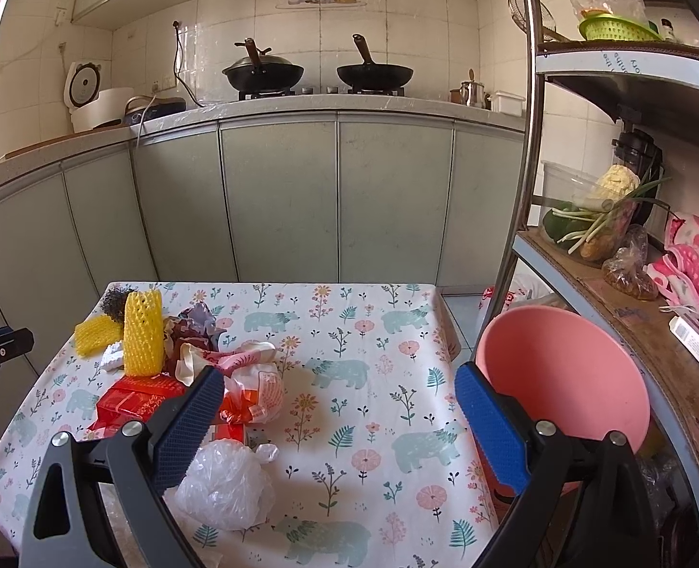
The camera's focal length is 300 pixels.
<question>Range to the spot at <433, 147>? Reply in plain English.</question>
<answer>Its depth is about 89.3 cm.</answer>
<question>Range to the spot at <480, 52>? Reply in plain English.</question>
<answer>Its depth is about 111.0 cm.</answer>
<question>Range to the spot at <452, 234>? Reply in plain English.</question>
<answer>Its depth is about 106.7 cm.</answer>
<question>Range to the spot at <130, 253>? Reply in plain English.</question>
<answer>Its depth is about 87.1 cm.</answer>
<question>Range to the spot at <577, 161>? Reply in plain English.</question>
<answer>Its depth is about 69.6 cm.</answer>
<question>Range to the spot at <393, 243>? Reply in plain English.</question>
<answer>Its depth is about 107.5 cm.</answer>
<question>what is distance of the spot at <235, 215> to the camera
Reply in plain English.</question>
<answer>I'd say 97.5 cm.</answer>
